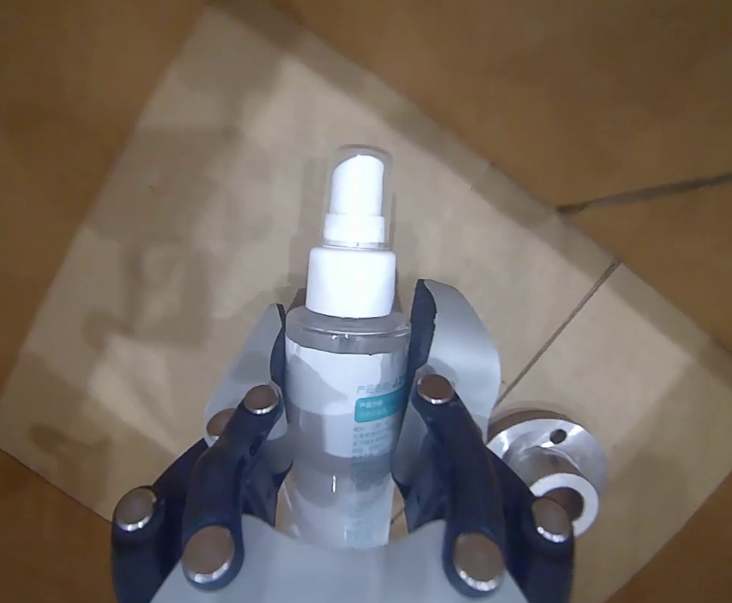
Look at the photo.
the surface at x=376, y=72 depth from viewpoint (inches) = 4.8
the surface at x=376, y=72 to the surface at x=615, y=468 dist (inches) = 7.2
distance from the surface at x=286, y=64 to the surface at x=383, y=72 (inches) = 1.4
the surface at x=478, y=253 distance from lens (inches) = 5.3
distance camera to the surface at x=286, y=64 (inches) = 4.9
